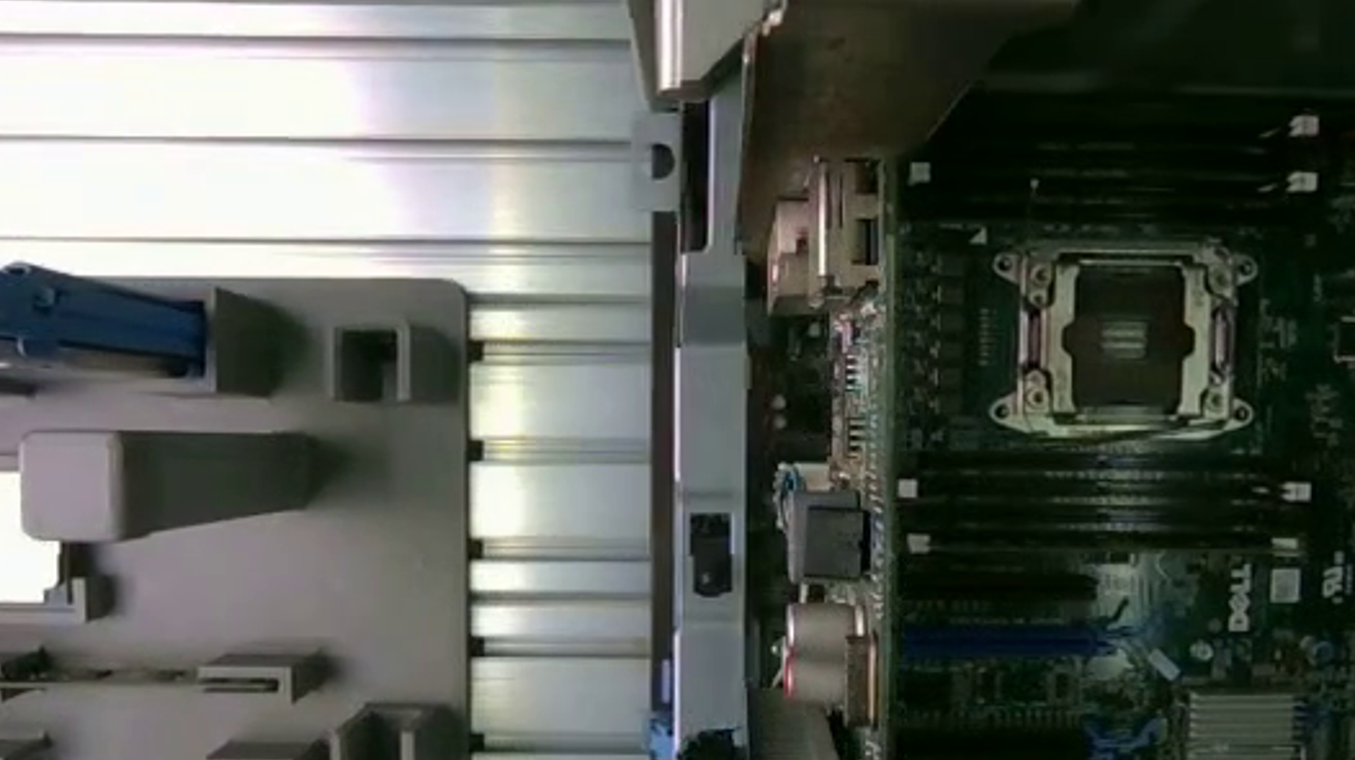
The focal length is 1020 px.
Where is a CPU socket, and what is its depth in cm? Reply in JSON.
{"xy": [1129, 328], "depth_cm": 38.4}
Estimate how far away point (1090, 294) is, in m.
0.384
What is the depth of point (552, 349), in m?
0.401
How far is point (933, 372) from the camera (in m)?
0.382
